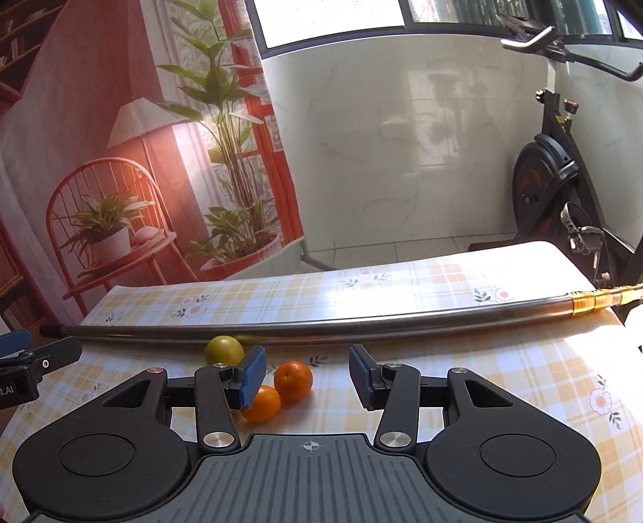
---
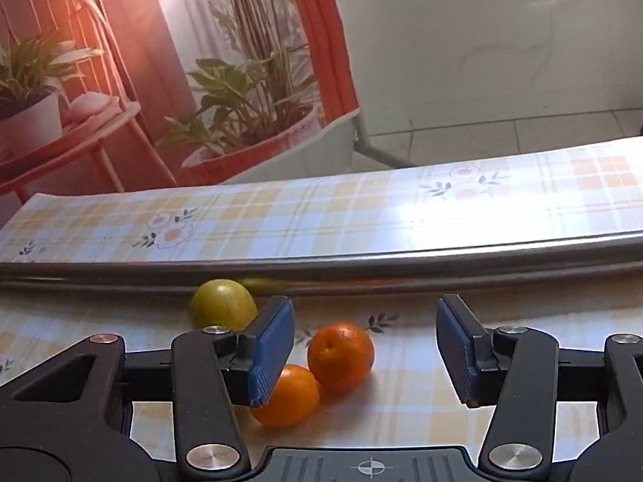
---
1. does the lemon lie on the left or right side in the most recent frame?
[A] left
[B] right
[A] left
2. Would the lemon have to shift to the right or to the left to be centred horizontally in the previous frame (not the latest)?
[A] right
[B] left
[A] right
